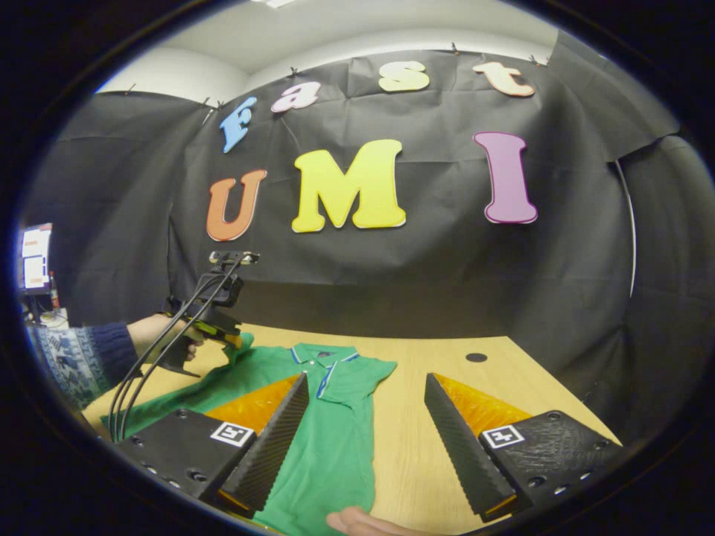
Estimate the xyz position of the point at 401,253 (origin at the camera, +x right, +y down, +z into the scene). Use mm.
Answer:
(115, -43, 611)

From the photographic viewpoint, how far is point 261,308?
2.501 ft

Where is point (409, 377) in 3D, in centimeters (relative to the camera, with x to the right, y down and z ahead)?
(10.4, 25.5, 43.4)

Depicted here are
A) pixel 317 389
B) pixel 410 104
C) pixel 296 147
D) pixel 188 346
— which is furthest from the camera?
pixel 296 147

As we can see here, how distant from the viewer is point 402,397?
0.363 meters

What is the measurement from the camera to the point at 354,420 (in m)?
0.300

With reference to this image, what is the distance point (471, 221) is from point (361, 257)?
0.311 metres

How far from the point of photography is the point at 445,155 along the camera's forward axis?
0.574m

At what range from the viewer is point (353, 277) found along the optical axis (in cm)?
65.2

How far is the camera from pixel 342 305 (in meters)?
0.681

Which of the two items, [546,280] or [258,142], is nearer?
[546,280]

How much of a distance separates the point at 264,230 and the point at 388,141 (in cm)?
51.5

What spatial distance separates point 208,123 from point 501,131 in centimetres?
144.5

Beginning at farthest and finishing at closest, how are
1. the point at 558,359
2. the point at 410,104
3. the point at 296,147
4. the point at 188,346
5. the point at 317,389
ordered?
1. the point at 296,147
2. the point at 410,104
3. the point at 558,359
4. the point at 317,389
5. the point at 188,346

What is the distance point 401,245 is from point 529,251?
0.352 m

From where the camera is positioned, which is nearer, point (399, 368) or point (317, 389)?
point (317, 389)

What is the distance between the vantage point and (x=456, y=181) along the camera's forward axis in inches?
21.88

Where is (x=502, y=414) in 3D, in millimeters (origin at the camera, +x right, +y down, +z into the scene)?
(67, 78, 75)

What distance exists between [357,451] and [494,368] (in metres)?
0.352

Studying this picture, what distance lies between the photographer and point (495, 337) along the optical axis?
0.575m

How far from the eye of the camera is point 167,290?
84.2 cm

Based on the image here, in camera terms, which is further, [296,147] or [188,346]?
[296,147]

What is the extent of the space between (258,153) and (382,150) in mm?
516
